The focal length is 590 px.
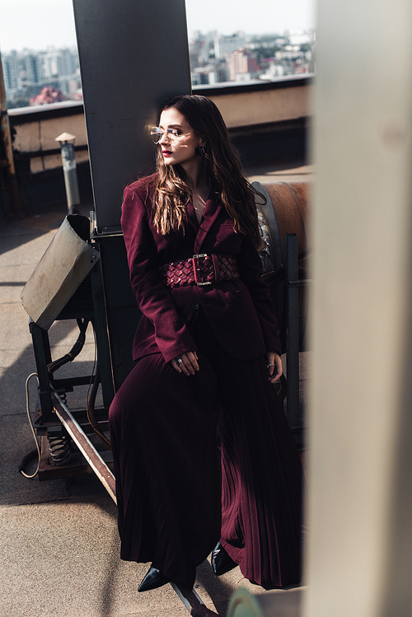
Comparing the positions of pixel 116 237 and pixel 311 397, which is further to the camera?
pixel 116 237

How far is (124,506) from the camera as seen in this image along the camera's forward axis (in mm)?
2244

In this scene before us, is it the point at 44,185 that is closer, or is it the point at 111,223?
the point at 111,223

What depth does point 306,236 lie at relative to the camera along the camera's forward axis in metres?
3.20

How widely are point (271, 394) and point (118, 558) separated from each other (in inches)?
41.0

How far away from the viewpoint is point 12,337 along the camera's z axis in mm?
5160

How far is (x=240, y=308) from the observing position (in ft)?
7.66

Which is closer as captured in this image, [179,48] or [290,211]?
[179,48]

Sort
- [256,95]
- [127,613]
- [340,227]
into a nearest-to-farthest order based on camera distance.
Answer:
1. [340,227]
2. [127,613]
3. [256,95]

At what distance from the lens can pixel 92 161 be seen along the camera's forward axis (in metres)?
2.81

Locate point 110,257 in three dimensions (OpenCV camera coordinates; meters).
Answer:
(-0.47, -0.25, 2.89)

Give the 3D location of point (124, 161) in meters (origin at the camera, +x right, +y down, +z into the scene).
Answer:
(-0.39, -0.70, 2.82)

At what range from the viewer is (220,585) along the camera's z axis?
8.08ft

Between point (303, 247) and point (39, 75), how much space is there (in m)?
51.0

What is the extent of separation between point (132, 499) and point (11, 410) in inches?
79.1

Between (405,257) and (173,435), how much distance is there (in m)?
1.95

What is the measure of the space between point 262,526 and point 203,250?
3.63 feet

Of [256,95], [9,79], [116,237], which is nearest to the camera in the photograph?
[116,237]

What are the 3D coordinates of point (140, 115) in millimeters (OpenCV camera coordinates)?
(-308, -906, 2764)

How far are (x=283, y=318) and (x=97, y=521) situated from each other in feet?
4.52

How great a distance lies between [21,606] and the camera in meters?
2.35

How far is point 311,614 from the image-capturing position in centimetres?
49

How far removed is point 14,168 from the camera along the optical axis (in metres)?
9.52
